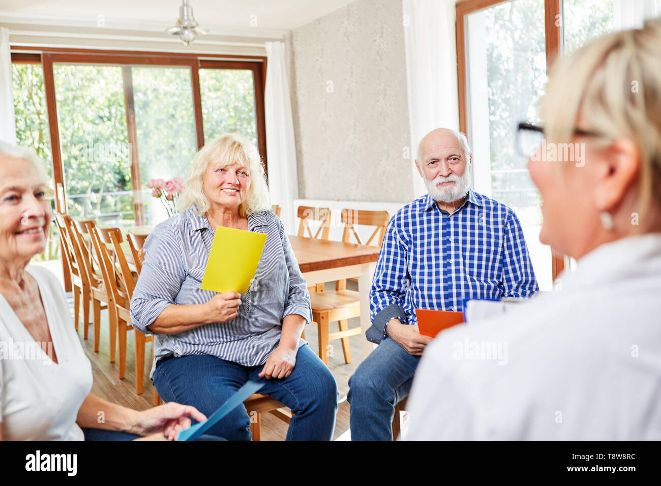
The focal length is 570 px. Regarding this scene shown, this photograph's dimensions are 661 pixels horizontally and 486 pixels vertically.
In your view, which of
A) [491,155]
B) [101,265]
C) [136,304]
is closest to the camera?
[136,304]

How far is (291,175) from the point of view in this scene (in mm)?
6145

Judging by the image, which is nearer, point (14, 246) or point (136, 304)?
point (14, 246)

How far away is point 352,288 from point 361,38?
2234 millimetres

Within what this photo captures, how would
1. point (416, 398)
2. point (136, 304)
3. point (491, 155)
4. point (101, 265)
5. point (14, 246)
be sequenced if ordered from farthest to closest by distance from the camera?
point (491, 155)
point (101, 265)
point (136, 304)
point (14, 246)
point (416, 398)

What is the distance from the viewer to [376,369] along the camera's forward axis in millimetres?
1779

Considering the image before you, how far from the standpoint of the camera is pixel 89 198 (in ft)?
17.9

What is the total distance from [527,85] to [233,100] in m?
3.51

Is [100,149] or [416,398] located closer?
[416,398]

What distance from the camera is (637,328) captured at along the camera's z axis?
494 mm

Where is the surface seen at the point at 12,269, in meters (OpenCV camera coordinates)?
(-0.59, 0.05, 1.07)

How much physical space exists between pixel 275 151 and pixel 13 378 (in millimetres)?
5323

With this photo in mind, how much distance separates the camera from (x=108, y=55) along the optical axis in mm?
5355

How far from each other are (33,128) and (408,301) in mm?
5064

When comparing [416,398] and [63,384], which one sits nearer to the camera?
[416,398]

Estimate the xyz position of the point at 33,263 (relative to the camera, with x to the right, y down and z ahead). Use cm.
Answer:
(-322, 22, 620)

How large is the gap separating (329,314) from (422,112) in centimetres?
196

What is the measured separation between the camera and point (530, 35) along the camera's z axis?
3.57m

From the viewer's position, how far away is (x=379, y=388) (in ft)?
5.73

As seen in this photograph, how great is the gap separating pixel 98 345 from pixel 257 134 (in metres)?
3.30

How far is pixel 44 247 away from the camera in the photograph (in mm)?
1099

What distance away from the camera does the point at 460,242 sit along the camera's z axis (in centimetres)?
197

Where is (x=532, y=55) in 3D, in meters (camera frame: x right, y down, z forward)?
(1.26, -1.17, 3.56)
